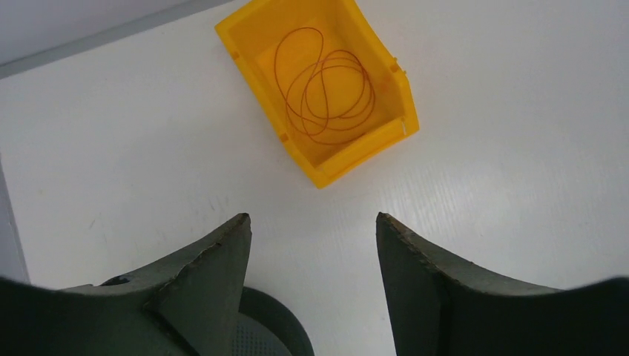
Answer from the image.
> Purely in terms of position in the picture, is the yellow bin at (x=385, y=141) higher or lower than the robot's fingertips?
In the picture, the yellow bin at (x=385, y=141) appears higher than the robot's fingertips.
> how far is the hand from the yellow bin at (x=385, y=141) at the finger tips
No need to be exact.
Right now, the yellow bin at (x=385, y=141) is 0.20 metres from the gripper tips.
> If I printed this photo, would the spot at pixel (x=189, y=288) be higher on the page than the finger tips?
No.
